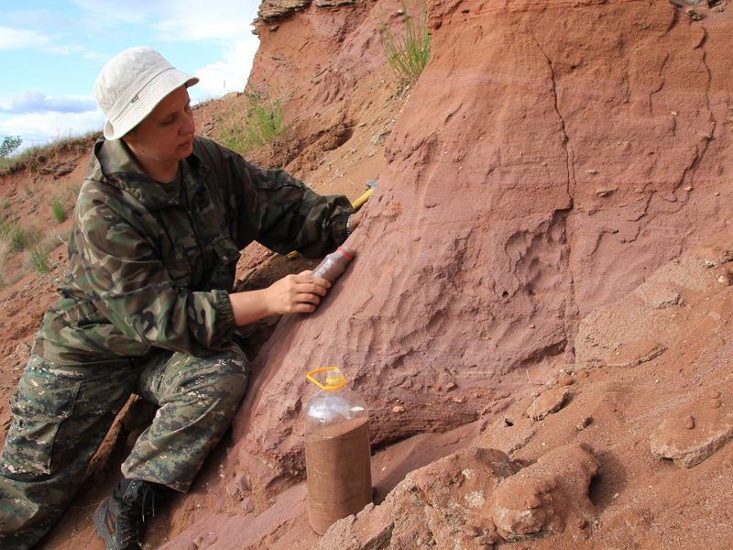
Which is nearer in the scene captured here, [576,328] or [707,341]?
[707,341]

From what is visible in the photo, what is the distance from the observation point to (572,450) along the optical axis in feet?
4.51

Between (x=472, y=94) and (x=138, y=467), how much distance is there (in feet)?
6.75

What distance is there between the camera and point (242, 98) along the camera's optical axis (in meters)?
8.22

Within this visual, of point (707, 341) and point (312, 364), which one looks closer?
point (707, 341)

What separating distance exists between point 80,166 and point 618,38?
1061 cm

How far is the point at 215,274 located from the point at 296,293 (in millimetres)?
546

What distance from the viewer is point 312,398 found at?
196 cm

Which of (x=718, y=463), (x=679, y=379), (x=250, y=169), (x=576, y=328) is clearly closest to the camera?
(x=718, y=463)

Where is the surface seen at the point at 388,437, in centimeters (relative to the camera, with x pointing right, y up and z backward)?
(8, -64, -218)

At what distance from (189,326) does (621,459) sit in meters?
1.58

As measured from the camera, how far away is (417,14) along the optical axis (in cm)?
525

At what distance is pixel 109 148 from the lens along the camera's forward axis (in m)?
2.34

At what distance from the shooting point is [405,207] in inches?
89.0

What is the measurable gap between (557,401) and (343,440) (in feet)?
2.26

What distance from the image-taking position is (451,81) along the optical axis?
2354 mm

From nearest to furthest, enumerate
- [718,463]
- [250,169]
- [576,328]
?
[718,463], [576,328], [250,169]

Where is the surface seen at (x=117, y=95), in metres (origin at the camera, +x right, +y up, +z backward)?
(-0.97, 0.70, -2.18)

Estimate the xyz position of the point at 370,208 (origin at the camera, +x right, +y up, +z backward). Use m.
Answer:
(0.02, 0.29, -2.41)

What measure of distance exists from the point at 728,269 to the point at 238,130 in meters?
5.29

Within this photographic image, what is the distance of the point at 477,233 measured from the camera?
2122 millimetres

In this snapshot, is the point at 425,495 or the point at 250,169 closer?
the point at 425,495

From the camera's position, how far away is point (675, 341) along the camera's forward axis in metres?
1.73
